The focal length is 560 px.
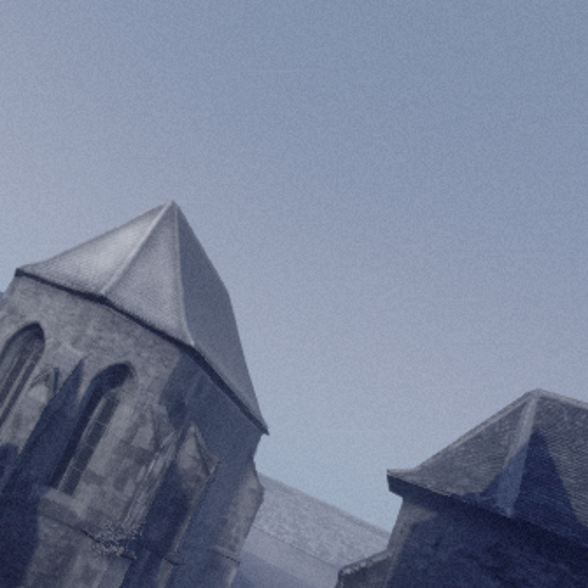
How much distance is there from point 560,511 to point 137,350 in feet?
37.2

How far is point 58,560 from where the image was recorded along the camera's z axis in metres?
12.5

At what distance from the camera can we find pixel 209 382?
17134 mm

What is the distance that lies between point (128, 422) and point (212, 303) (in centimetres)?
720

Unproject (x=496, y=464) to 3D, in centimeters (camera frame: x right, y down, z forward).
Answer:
(551, 487, 1655)

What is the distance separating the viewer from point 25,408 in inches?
458

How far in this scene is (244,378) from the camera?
22.3 m

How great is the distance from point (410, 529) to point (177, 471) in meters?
6.97

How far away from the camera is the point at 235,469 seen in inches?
856

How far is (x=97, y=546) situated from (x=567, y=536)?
11.0m

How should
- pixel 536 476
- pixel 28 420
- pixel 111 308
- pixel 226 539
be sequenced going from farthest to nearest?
pixel 226 539, pixel 536 476, pixel 111 308, pixel 28 420

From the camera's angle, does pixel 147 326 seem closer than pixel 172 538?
Yes

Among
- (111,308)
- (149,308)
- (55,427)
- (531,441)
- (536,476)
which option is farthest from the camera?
(531,441)

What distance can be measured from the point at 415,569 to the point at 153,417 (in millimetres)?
8425

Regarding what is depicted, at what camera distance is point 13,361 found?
1373 cm

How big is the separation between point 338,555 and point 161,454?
5619cm

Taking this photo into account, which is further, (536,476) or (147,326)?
(536,476)

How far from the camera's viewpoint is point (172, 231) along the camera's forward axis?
17.4 metres

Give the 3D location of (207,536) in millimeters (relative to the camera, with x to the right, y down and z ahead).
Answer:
(-3403, 9439, 20871)

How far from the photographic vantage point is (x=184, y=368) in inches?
603

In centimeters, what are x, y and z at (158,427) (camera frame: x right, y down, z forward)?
(-347, 343, 1364)

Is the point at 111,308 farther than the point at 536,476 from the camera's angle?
No

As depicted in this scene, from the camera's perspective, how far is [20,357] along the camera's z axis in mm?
13845
